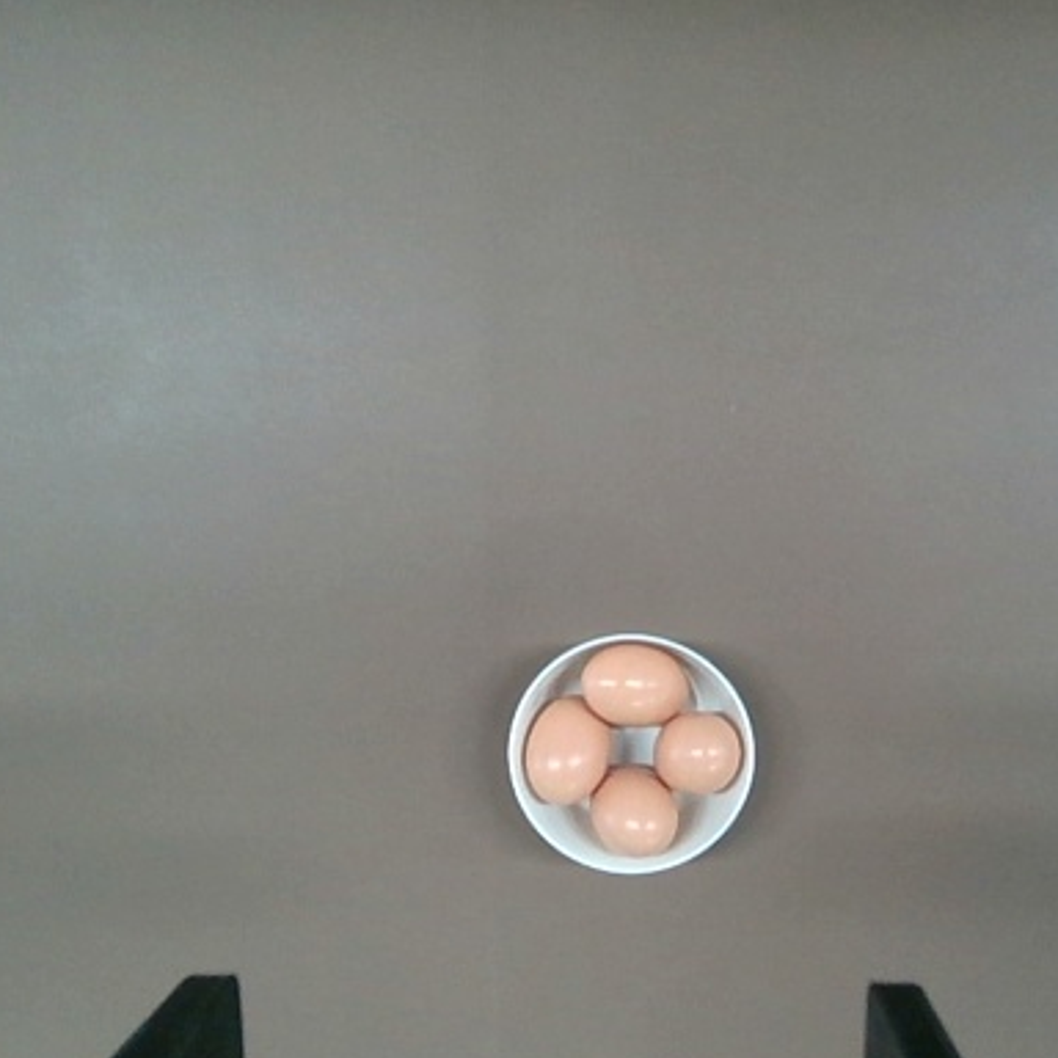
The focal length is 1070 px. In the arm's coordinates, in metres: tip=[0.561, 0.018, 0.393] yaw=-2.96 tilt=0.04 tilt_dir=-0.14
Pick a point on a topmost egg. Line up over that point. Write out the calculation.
Topmost egg: pixel (635, 687)
Where the gripper would land: (627, 663)
Offset right in the picture ≈ 0.004 m
Offset up in the picture ≈ -0.011 m
Picture right, in the arm's axes = (cos(yaw), sin(yaw)) = (cos(-2.96), sin(-2.96)) = (-0.984, -0.181)
Picture up, in the arm's axes = (-sin(yaw), cos(yaw)) = (0.181, -0.984)
Move = offset right × picture right + offset up × picture up = 0.004 × (-0.984, -0.181) + (-0.011) × (0.181, -0.984) = (-0.006, 0.010) m
New position = tip + move = (0.561, 0.018) + (-0.006, 0.010) = (0.555, 0.028) m
Length of the move = √((-0.006)² + 0.010²) = 0.012 m
Lined up already (within 0.02 m)? 0.012 < 0.02, so yes
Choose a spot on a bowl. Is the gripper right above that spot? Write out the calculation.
Bowl: pixel (709, 816)
Where the gripper would land: (627, 663)
Offset right in the picture ≈ 0.040 m
Offset up in the picture ≈ -0.080 m
Picture right, in the arm's axes = (cos(yaw), sin(yaw)) = (cos(-2.96), sin(-2.96)) = (-0.984, -0.181)
Picture up, in the arm's axes = (-sin(yaw), cos(yaw)) = (0.181, -0.984)
Move = offset right × picture right + offset up × picture up = 0.040 × (-0.984, -0.181) + (-0.080) × (0.181, -0.984) = (-0.054, 0.071) m
New position = tip + move = (0.561, 0.018) + (-0.054, 0.071) = (0.507, 0.089) m
Length of the move = √((-0.054)² + 0.071²) = 0.089 m
Lined up (within 0.02 m)? 0.089 ≥ 0.02, so no
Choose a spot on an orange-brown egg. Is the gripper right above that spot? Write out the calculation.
Orange-brown egg: pixel (635, 816)
Where the gripper would land: (627, 663)
Offset right in the picture ≈ 0.004 m
Offset up in the picture ≈ -0.074 m
Picture right, in the arm's axes = (cos(yaw), sin(yaw)) = (cos(-2.96), sin(-2.96)) = (-0.984, -0.181)
Picture up, in the arm's axes = (-sin(yaw), cos(yaw)) = (0.181, -0.984)
Move = offset right × picture right + offset up × picture up = 0.004 × (-0.984, -0.181) + (-0.074) × (0.181, -0.984) = (-0.017, 0.072) m
New position = tip + move = (0.561, 0.018) + (-0.017, 0.072) = (0.544, 0.090) m
Length of the move = √((-0.017)² + 0.072²) = 0.074 m
Lined up (within 0.02 m)? 0.074 ≥ 0.02, so no
